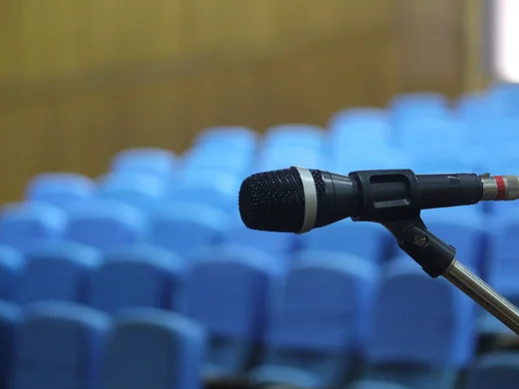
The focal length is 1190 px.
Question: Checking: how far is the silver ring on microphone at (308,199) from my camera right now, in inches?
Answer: The depth of the silver ring on microphone at (308,199) is 34.7in.

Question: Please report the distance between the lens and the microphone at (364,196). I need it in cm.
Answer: Measured from the camera, the microphone at (364,196) is 89.6cm away.

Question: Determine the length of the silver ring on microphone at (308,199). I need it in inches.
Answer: In real life, the silver ring on microphone at (308,199) is about 1.8in long.

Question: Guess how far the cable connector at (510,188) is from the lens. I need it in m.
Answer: Looking through the camera, the cable connector at (510,188) is about 0.959m away.

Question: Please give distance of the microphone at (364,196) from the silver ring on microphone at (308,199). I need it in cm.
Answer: In the real scene, the microphone at (364,196) and the silver ring on microphone at (308,199) are separated by 4.5cm, point to point.

